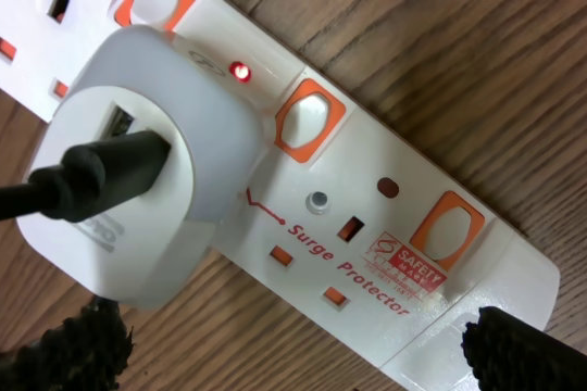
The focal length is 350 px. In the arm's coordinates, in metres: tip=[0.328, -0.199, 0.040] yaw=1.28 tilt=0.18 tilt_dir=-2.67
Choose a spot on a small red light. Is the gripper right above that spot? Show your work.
Small red light: pixel (241, 72)
Spot straight below the gripper: (313, 283)
Offset right in the image ≈ -0.021 m
Offset up in the image ≈ 0.065 m
Image right, in the arm's axes = (cos(yaw), sin(yaw)) = (cos(1.28), sin(1.28)) = (0.287, 0.958)
Image up, in the arm's axes = (-sin(yaw), cos(yaw)) = (-0.958, 0.287)
Move = offset right * image right + offset up * image up = -0.021 * (0.287, 0.958) + 0.065 * (-0.958, 0.287) = (-0.068, -0.001) m
New position = tip + move = (0.328, -0.199) + (-0.068, -0.001) = (0.260, -0.200) m
Length of the move = sqrt((-0.068)^2 + (-0.001)^2) = 0.068 m
Lined up (within 0.02 m)? 0.068 >= 0.02, so no
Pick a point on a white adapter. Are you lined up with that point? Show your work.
White adapter: pixel (154, 226)
Spot straight below the gripper: (313, 283)
Offset right in the image ≈ -0.032 m
Offset up in the image ≈ 0.031 m
Image right, in the arm's axes = (cos(yaw), sin(yaw)) = (cos(1.28), sin(1.28)) = (0.287, 0.958)
Image up, in the arm's axes = (-sin(yaw), cos(yaw)) = (-0.958, 0.287)
Move = offset right * image right + offset up * image up = -0.032 * (0.287, 0.958) + 0.031 * (-0.958, 0.287) = (-0.039, -0.022) m
New position = tip + move = (0.328, -0.199) + (-0.039, -0.022) = (0.289, -0.221) m
Length of the move = sqrt((-0.039)^2 + (-0.022)^2) = 0.045 m
Lined up (within 0.02 m)? 0.045 >= 0.02, so no
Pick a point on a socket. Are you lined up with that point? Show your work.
Socket: pixel (397, 239)
Spot straight below the gripper: (313, 283)
Offset right in the image ≈ 0.025 m
Offset up in the image ≈ 0.017 m
Image right, in the arm's axes = (cos(yaw), sin(yaw)) = (cos(1.28), sin(1.28)) = (0.287, 0.958)
Image up, in the arm's axes = (-sin(yaw), cos(yaw)) = (-0.958, 0.287)
Move = offset right * image right + offset up * image up = 0.025 * (0.287, 0.958) + 0.017 * (-0.958, 0.287) = (-0.009, 0.029) m
New position = tip + move = (0.328, -0.199) + (-0.009, 0.029) = (0.319, -0.170) m
Length of the move = sqrt((-0.009)^2 + 0.029^2) = 0.030 m
Lined up (within 0.02 m)? 0.030 >= 0.02, so no
